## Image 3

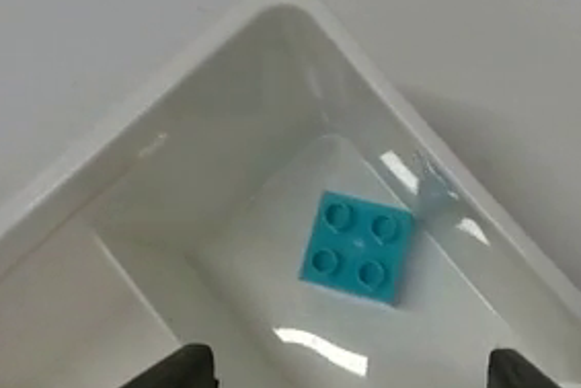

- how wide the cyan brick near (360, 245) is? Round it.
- about 3 centimeters
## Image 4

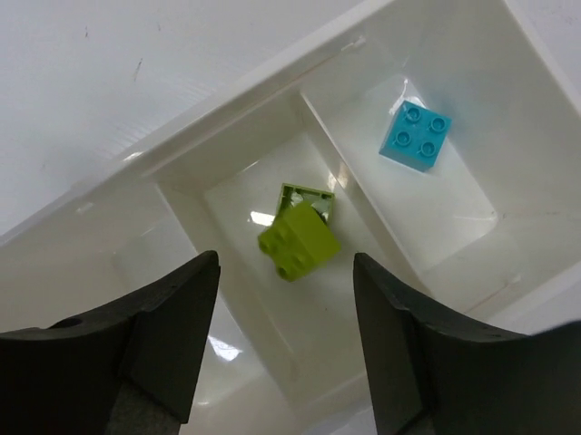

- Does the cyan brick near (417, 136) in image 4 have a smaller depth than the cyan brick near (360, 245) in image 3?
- yes
